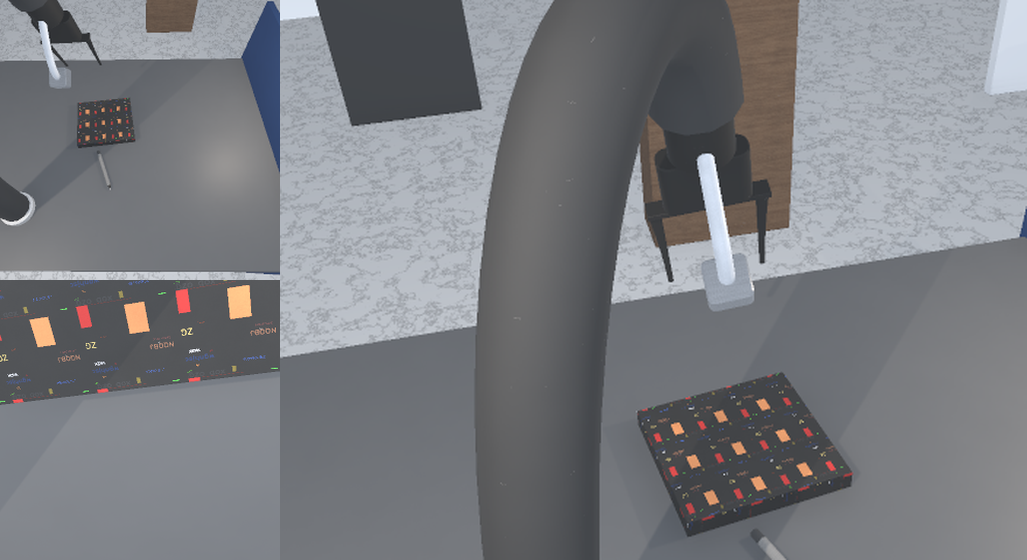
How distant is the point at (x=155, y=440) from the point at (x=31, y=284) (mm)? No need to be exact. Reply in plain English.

approx 139 mm

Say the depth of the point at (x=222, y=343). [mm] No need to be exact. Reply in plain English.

Roughly 311 mm from the viewpoint.

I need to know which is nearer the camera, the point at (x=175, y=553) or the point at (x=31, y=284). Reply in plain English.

The point at (x=31, y=284) is the nearer one.

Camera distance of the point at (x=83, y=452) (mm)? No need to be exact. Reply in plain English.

Maybe 392 mm.

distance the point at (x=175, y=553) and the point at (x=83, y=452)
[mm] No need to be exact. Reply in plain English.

Roughly 117 mm.

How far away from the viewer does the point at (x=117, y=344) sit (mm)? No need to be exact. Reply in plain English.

315 mm from the camera.

